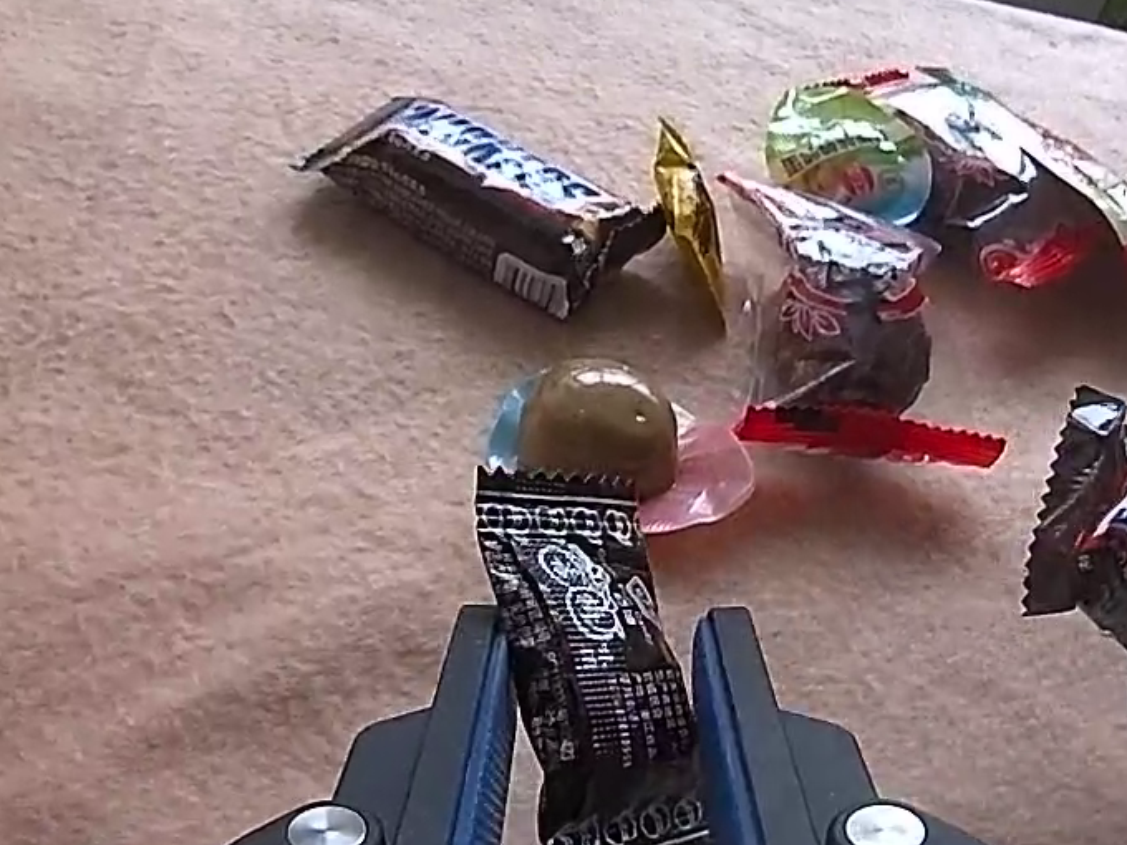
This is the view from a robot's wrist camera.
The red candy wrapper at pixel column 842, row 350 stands 3.0cm high.
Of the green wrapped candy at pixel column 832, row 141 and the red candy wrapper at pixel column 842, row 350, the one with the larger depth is the green wrapped candy.
